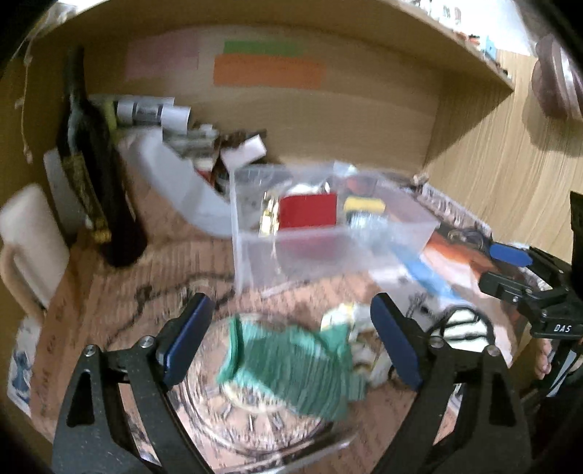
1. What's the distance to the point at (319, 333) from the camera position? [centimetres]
~16.8cm
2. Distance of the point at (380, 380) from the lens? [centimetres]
~15.0cm
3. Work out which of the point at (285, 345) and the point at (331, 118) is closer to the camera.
The point at (285, 345)
